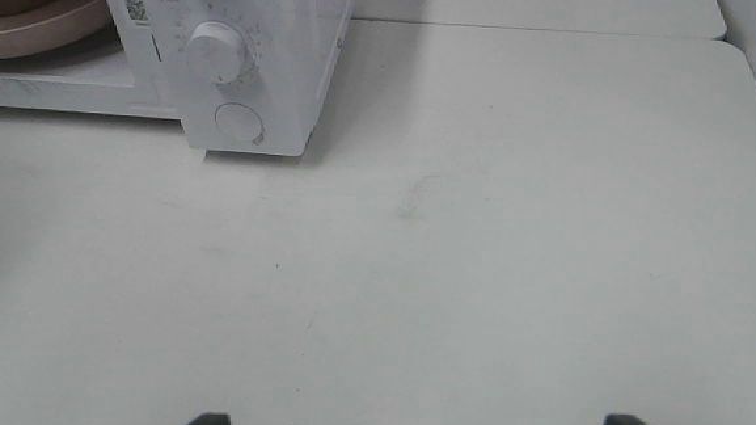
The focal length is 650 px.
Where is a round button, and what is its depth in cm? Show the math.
Pixel: (237, 122)
Opposite edges: (216, 120), (262, 124)
Apparent size = √((262 − 216)² + (124 − 120)²) = 46 px
Real size ≈ 3.5 cm
Distance from the camera = focal length × real size / apparent size = 650 × 3.5 / 46 = 49.5 cm
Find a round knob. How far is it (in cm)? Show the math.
Pixel: (216, 47)
Opposite edges: (206, 77), (230, 28)
Apparent size = √((230 − 206)² + (77 − 28)²) = 55 px
Real size ≈ 3.8 cm
Distance from the camera = focal length × real size / apparent size = 650 × 3.8 / 55 = 44.9 cm
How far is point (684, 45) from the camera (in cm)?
67.6
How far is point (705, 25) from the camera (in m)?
0.699
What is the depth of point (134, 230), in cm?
48.8
